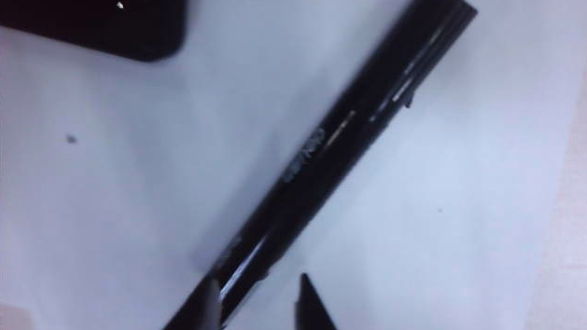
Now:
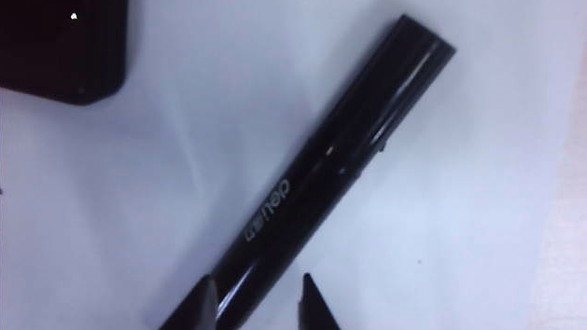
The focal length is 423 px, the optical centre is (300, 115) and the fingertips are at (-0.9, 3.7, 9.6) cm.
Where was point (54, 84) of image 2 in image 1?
[124, 43]
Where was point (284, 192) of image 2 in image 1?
[319, 139]
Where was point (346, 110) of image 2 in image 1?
[377, 65]
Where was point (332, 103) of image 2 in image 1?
[365, 62]
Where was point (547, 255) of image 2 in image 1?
[558, 206]
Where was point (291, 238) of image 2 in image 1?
[324, 181]
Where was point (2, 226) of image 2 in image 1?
[71, 170]
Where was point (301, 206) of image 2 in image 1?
[334, 153]
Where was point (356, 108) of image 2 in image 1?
[386, 64]
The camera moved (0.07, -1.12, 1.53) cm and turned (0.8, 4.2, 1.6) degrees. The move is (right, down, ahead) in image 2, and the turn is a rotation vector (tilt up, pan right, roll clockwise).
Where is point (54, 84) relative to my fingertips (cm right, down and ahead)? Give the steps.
In image 1: (124, 43)
Lens distortion: small
Corrected for the turn = (124, 43) rotated by (-0.8, -4.2, -1.6) degrees = (85, 52)
Shift in y = 52 - 84 = -32 px
Pixels from centre = 52 - 115 = -63 px
Depth = (focal length · move down - pixels from centre · move ahead) / shift = (423 · (-1.12) - (-63) · 1.53) / (-32) = (-473.76 - (-96.39)) / (-32) = -377.37 / (-32) = 11.8 cm
Right of the camera = (x - centre x) · depth / focal length = (54 - 300) · 11.8 / 423 = -6.9 cm
Down from the camera = (y - centre y) · depth / focal length = (84 - 115) · 11.8 / 423 = -0.9 cm
From the fingertips = (right, down, depth) - fingertips = (-6.9, -0.9, 11.8) - (-0.9, 3.7, 9.6) = (-6.0, -4.6, 2.2) cm
Between the fingers? no
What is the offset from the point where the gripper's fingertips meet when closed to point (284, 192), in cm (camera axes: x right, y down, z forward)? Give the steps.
In image 1: (319, 139)
Lens distortion: small
Corrected for the turn = (319, 139) rotated by (-0.8, -4.2, -1.6) degrees = (289, 145)
Shift in y = 145 - 192 = -47 px
Pixels from centre = 145 - 115 = 30 px
Depth = (focal length · move down - pixels from centre · move ahead) / shift = (423 · (-1.12) - 30 · 1.53) / (-47) = (-473.76 - 45.9) / (-47) = -519.66 / (-47) = 11.1 cm
Right of the camera = (x - centre x) · depth / focal length = (284 - 300) · 11.1 / 423 = -0.4 cm
Down from the camera = (y - centre y) · depth / focal length = (192 - 115) · 11.1 / 423 = 2.0 cm
From the fingertips = (right, down, depth) - fingertips = (-0.4, 2.0, 11.1) - (-0.9, 3.7, 9.6) = (0.5, -1.7, 1.5) cm
Between the fingers? no
